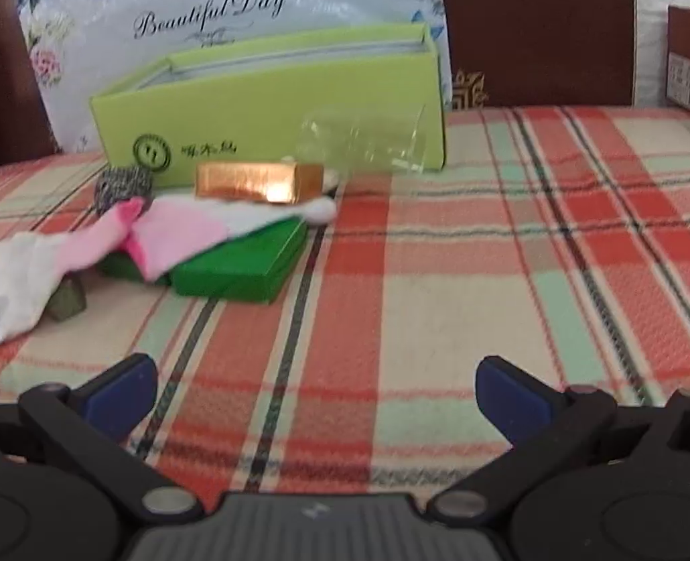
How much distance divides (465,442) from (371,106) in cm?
23.7

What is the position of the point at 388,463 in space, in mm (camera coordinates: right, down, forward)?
(17, 68, 176)

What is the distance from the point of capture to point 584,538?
0.049 meters

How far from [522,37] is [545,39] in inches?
0.97

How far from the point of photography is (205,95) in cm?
33.8

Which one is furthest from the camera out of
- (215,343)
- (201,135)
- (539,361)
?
(201,135)

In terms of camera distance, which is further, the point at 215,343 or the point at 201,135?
the point at 201,135

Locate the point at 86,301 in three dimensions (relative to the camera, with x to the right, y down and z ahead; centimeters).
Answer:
(-15.8, 1.5, 27.8)

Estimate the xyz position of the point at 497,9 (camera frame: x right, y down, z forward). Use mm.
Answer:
(154, -261, 420)

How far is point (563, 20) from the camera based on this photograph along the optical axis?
0.417 metres

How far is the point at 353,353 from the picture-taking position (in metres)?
0.226

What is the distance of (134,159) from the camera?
378mm

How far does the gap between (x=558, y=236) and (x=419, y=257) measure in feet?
0.288

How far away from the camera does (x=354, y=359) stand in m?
0.222

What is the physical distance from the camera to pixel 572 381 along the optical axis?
19.5 centimetres

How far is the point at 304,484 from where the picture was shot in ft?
0.561

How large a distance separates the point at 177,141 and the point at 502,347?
0.287 m

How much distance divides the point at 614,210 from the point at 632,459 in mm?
278

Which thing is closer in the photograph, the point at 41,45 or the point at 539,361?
the point at 539,361

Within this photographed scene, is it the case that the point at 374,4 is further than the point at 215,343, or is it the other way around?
the point at 374,4

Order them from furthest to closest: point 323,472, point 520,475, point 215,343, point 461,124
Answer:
point 461,124 > point 215,343 > point 323,472 > point 520,475

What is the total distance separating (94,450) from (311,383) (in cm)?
15.0

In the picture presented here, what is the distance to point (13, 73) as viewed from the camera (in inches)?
19.45
